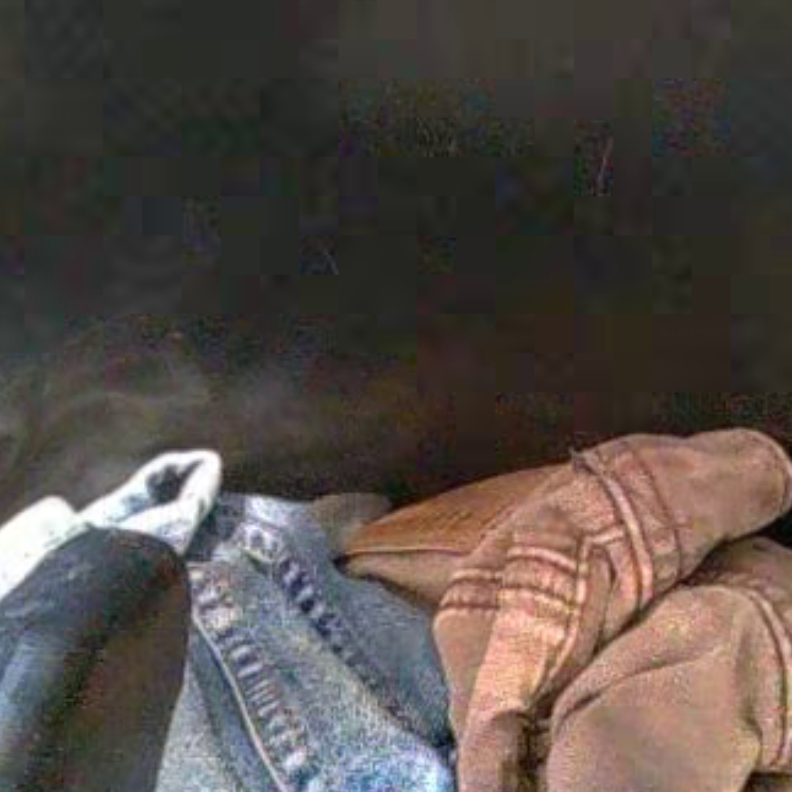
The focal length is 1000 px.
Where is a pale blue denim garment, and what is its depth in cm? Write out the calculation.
Pixel: (322, 677)
Endpoints: (243, 783), (449, 736)
Apparent span = √((449 - 243)² + (783 - 736)²) = 211 px
Real span ≈ 4.1 cm
Distance from the camera = focal length · real span / apparent span = 1000 · 4.1 / 211 = 19.4 cm
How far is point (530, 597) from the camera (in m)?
0.17
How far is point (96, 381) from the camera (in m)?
0.22
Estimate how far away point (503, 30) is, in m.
0.14
